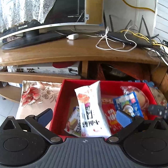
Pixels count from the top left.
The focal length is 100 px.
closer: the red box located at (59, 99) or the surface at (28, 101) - The red box located at (59, 99)
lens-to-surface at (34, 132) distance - 7 centimeters
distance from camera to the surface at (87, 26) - 62 centimeters
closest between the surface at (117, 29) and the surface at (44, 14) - The surface at (44, 14)
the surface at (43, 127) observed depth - 7 centimeters
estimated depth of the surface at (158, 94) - 33 centimeters
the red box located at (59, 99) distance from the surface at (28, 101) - 16 centimeters
